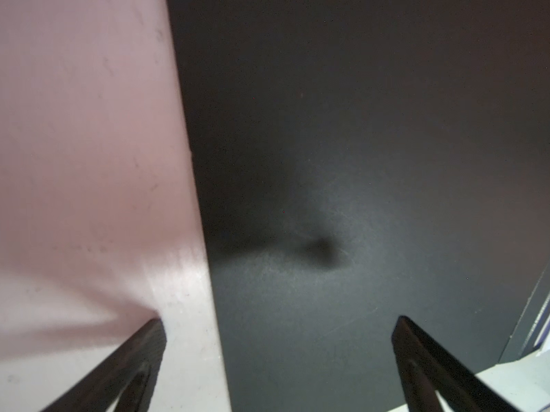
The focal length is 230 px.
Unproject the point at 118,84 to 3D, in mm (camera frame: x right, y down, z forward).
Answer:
(-43, -32, 63)

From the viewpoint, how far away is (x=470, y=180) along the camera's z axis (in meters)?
0.11

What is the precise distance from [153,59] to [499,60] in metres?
0.13

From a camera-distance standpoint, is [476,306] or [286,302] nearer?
[286,302]

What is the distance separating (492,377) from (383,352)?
0.580 feet

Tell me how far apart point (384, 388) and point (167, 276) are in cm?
17.5

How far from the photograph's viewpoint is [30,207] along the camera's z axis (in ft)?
0.22

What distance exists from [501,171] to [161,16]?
16.1 centimetres

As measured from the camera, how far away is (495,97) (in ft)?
0.33

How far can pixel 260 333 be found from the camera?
0.371 ft

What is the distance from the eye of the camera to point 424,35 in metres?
0.08

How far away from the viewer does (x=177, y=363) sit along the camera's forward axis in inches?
4.15

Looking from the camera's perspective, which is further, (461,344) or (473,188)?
(461,344)

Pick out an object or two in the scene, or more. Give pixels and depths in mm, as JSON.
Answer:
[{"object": "table", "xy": [50, 142], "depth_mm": 64}, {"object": "black cover", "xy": [371, 142], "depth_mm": 91}]

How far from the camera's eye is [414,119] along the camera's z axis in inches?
3.65

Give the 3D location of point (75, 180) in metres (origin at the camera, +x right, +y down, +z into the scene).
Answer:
(-0.060, -0.007, 0.069)

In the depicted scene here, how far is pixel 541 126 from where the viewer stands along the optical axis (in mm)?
115

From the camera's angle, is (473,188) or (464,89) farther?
(473,188)
